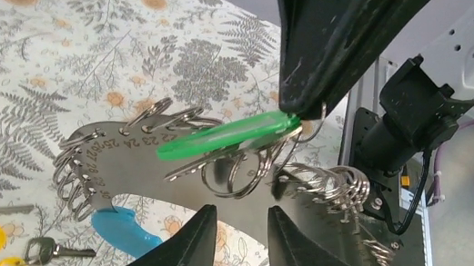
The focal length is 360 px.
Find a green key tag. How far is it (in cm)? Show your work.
Location: (276, 122)
Opposite edges: (156, 153), (296, 117)
Apparent span = √((296 − 156)² + (153 − 117)²) = 145 px
Physical span ≈ 4.6 cm
Depth = focal length × physical span / apparent span = 360 × 4.6 / 145 = 11.4 cm
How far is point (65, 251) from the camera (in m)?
0.29
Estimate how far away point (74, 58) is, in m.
0.42
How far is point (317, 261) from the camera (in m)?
0.09
